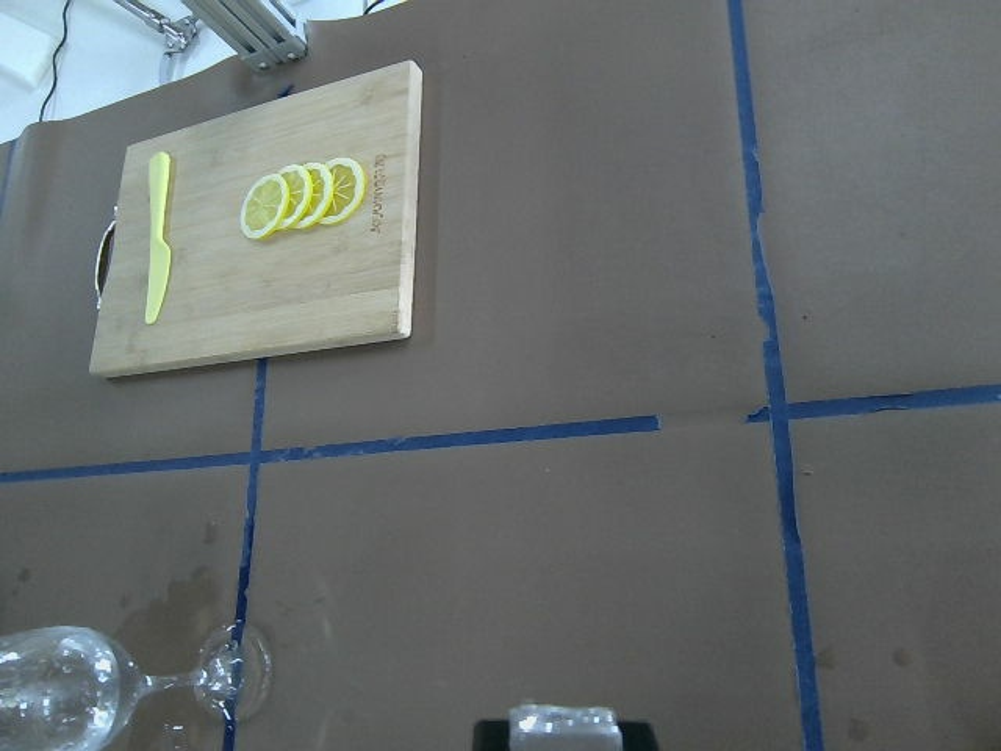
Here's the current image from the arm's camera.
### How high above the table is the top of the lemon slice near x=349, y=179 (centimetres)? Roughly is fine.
2

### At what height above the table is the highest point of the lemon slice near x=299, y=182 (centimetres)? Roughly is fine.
3

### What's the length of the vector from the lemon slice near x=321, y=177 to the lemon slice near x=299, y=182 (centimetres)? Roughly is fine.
2

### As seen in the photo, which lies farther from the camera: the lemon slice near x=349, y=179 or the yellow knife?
yellow knife

